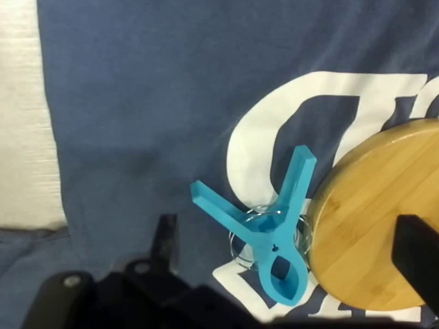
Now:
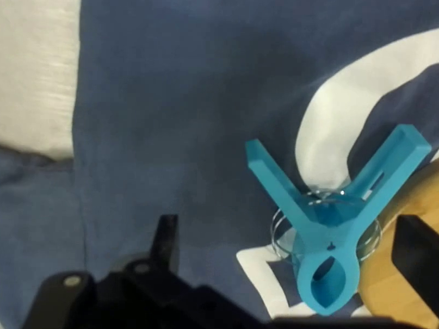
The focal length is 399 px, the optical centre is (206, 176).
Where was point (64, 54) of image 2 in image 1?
[46, 152]
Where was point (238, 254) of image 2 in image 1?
[213, 272]
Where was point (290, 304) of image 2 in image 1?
[269, 305]
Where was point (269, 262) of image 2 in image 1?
[239, 274]
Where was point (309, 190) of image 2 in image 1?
[249, 208]
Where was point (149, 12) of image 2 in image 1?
[97, 112]
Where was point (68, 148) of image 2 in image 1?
[63, 219]
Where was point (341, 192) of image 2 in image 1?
[275, 204]
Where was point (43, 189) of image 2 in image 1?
[50, 255]
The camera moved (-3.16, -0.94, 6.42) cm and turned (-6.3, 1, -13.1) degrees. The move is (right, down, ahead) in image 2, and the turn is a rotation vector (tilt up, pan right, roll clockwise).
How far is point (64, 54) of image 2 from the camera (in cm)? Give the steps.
Match in image 1: (46, 152)
Lens distortion: small
With the camera's turn undone = (46, 152) rotated by (6.3, -1, 13.1) degrees = (50, 70)
Disparity in y = 70 - 54 = 16 px
Pixels from centre = 70 - 176 = -106 px
Depth = (focal length * move down - pixels from centre * move ahead) / disparity = (399 * (-0.94) - (-106) * 6.42) / 16 = (-375.06 - (-680.52)) / 16 = 305.46 / 16 = 19.1 cm
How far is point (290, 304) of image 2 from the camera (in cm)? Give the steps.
Match in image 1: (269, 305)
Lens distortion: small
With the camera's turn undone = (269, 305) rotated by (6.3, -1, 13.1) degrees = (235, 268)
Disparity in x = 235 - 290 = -55 px
Pixels from centre = 235 - 206 = 29 px
Depth = (focal length * move right - pixels from centre * move ahead) / disparity = (399 * (-3.16) - 29 * 6.42) / (-55) = (-1260.84 - 186.18) / (-55) = -1447.02 / (-55) = 26.3 cm
